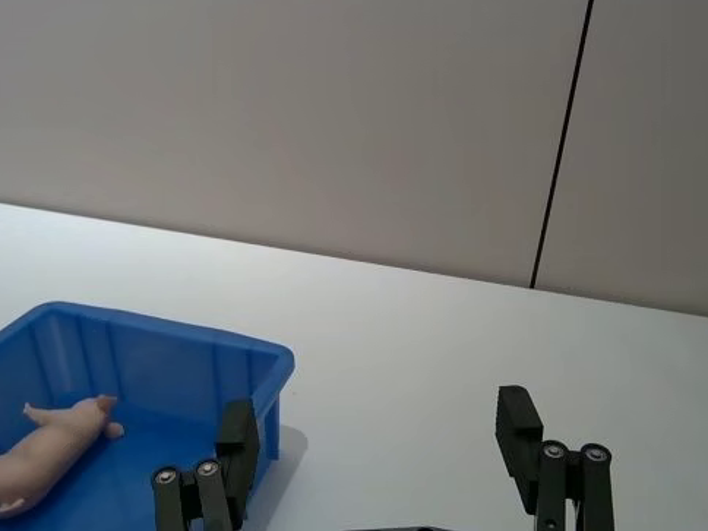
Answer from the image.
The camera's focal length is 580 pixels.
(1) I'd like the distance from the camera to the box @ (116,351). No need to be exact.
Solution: 38cm.
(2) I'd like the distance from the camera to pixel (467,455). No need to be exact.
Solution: 37cm.
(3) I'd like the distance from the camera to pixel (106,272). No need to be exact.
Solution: 56cm.
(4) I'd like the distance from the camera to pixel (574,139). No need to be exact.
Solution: 50cm.
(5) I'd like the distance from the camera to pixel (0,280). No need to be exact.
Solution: 54cm.
